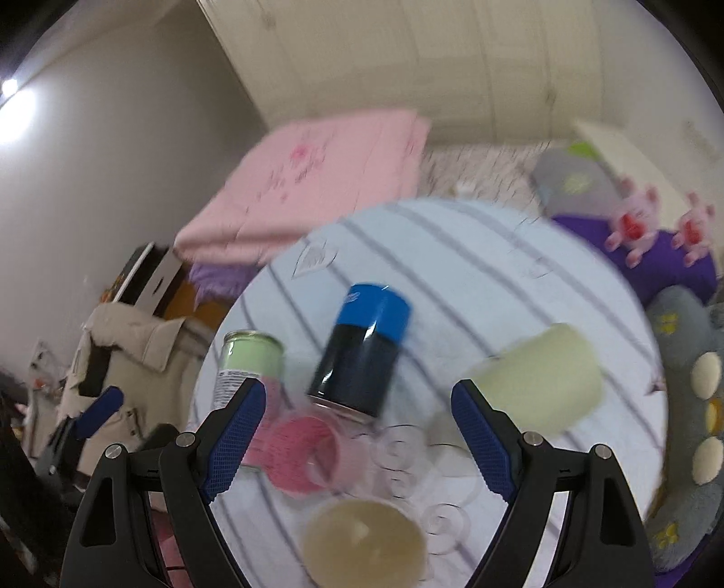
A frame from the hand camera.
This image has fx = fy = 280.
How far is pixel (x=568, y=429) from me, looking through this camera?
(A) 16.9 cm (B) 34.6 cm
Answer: (A)
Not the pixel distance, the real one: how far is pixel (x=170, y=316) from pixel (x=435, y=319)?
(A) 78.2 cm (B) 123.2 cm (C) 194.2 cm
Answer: (C)
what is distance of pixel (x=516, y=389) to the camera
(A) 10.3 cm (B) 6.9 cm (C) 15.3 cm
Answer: (C)
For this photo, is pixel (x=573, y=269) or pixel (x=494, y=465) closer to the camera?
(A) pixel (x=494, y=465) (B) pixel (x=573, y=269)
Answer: (A)
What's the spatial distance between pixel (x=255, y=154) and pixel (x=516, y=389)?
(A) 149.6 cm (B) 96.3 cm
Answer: (A)
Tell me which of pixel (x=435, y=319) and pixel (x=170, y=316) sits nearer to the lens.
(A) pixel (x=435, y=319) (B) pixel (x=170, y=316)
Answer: (A)
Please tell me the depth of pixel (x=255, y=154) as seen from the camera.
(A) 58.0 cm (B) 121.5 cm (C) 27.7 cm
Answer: (B)
